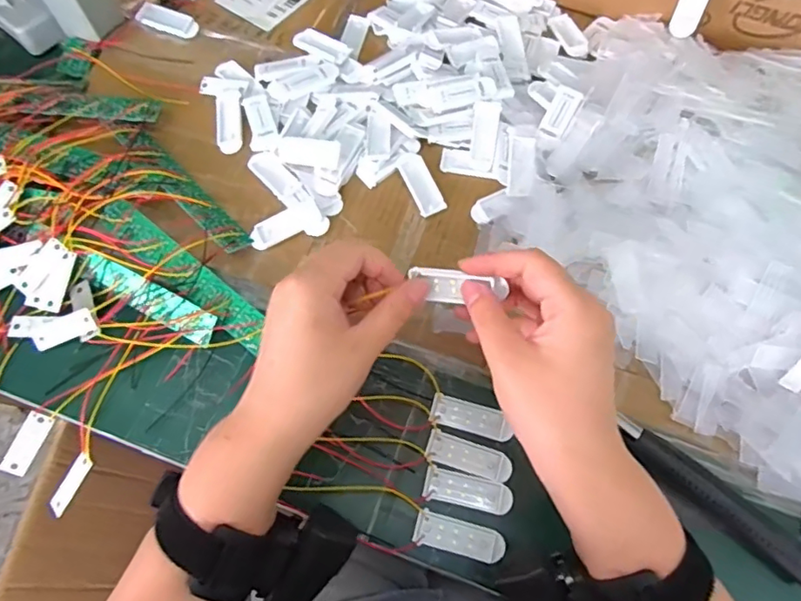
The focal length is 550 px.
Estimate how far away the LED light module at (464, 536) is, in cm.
35.4
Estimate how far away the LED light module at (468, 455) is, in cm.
37.6
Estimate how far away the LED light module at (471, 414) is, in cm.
38.5
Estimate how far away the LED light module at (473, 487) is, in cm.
36.8
